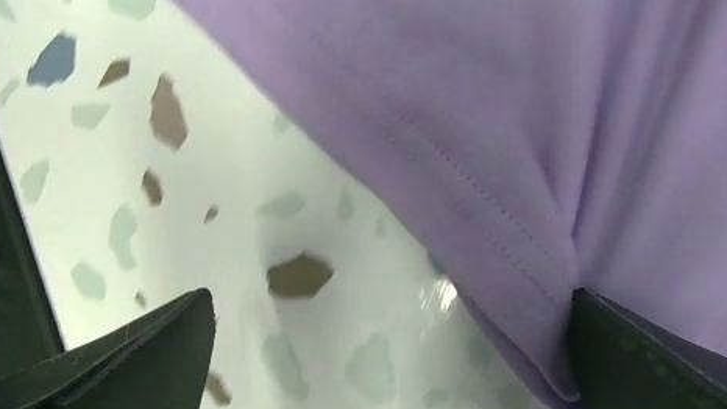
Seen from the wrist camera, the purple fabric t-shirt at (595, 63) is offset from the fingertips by 4.9 cm right.
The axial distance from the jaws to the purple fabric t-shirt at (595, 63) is 4.2 cm.
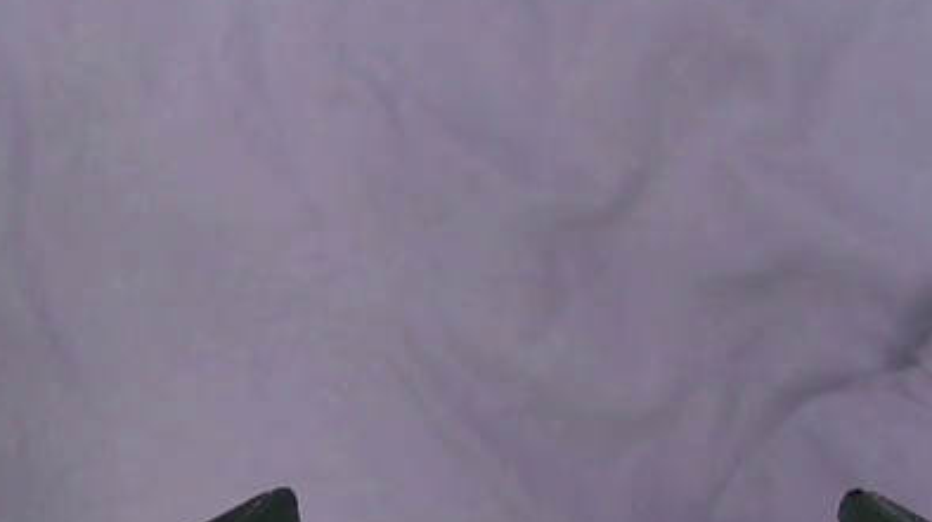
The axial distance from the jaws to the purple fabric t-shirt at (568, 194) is 14.1 cm.
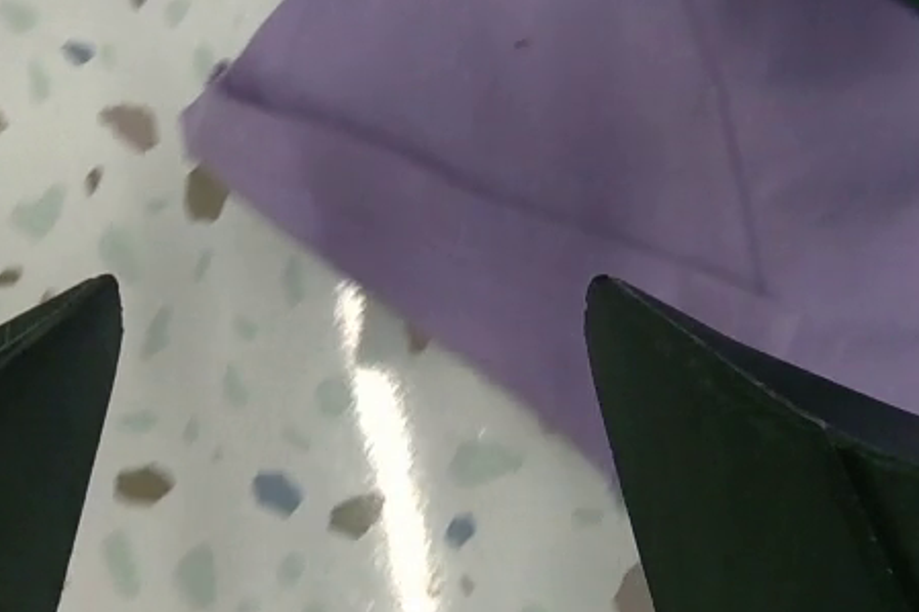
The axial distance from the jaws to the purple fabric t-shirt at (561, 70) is 9.2 cm.
